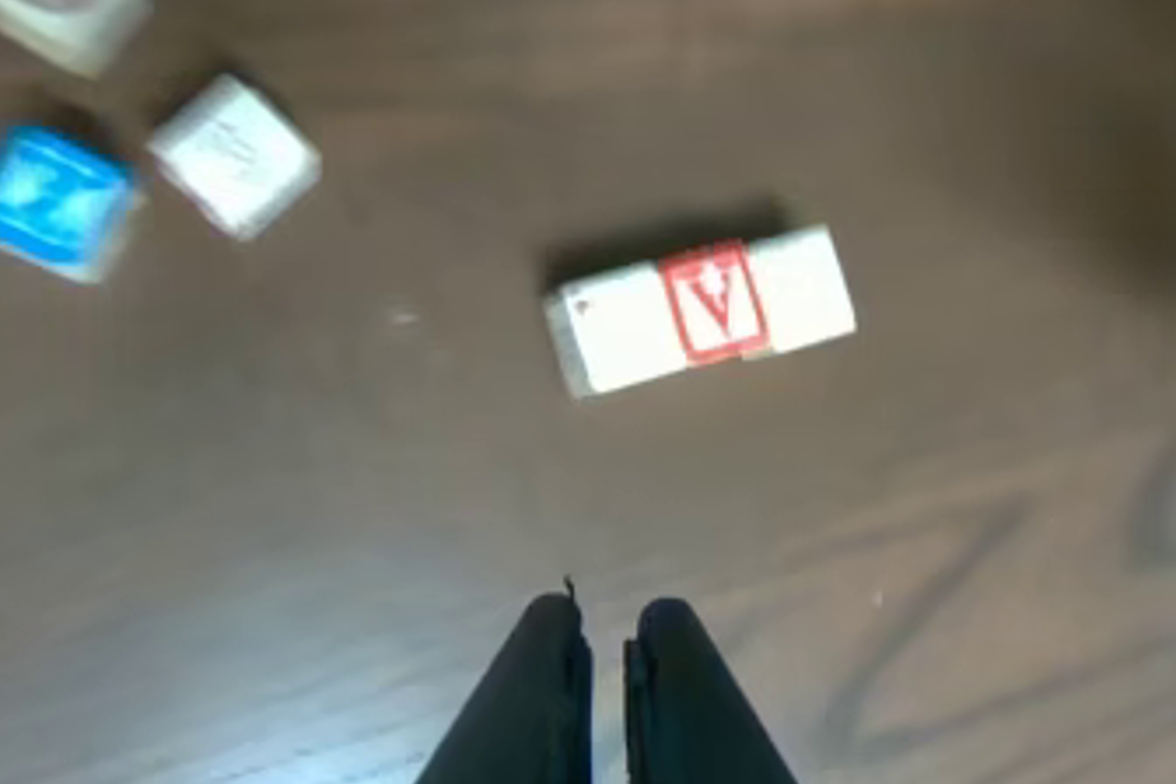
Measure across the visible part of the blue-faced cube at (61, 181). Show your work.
True span ≈ 3.5 cm
Edges: (25, 256), (82, 140)
Apparent span = √((82 − 25)² + (256 − 140)²) = 129 px
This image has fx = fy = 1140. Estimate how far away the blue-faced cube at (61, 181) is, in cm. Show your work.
Depth = focal length × true span / apparent span = 1140 × 3.5 / 129 = 30.9 cm
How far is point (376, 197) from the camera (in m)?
0.358
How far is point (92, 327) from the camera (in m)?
0.329
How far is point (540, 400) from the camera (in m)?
0.361
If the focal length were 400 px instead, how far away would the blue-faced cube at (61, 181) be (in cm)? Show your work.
Depth = focal length × true span / apparent span = 400 × 3.5 / 129 = 10.9 cm
